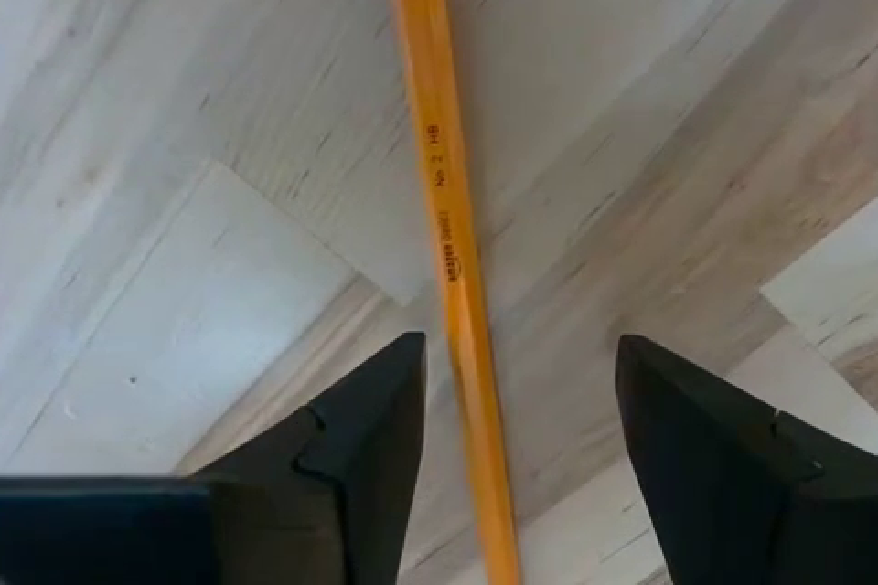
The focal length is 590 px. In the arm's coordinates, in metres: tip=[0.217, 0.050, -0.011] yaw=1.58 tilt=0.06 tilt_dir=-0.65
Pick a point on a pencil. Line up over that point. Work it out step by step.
Pencil: pixel (447, 222)
Going straight down, the gripper lands at: (530, 343)
Offset right in the image ~ -0.015 m
Offset up in the image ~ 0.028 m
Image right, in the arm's axes = (cos(yaw), sin(yaw)) = (cos(1.58), sin(1.58)) = (-0.009, 1.000)
Image up, in the arm's axes = (-sin(yaw), cos(yaw)) = (-1.000, -0.009)
Move = offset right * image right + offset up * image up = -0.015 * (-0.009, 1.000) + 0.028 * (-1.000, -0.009) = (-0.028, -0.015) m
Target = tip + move = (0.217, 0.050) + (-0.028, -0.015) = (0.189, 0.035) m
Length of the move = sqrt((-0.028)**2 + (-0.015)**2) = 0.032 m
Already lined up (within 0.02 m)? 0.032 >= 0.02, so no
